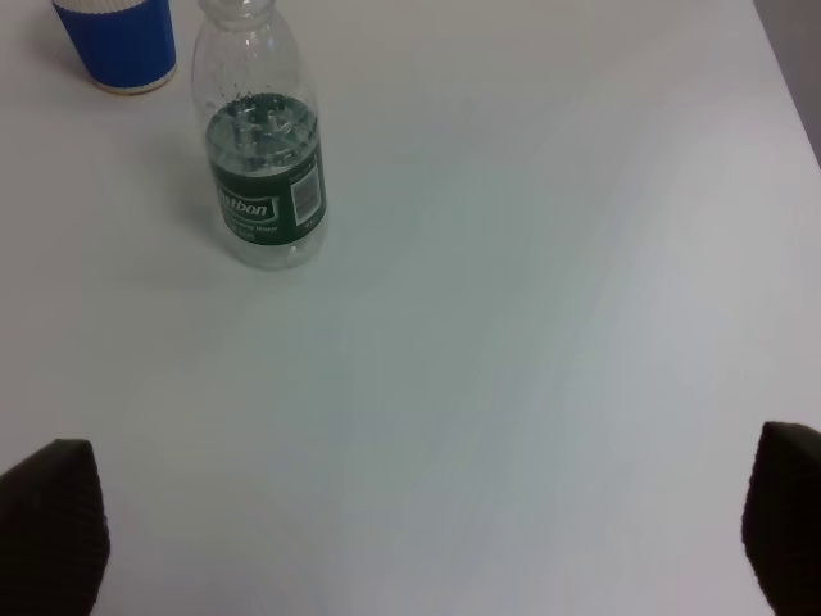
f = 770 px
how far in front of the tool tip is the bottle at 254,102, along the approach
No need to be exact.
0.27 m.

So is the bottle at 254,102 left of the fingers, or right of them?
The bottle at 254,102? left.

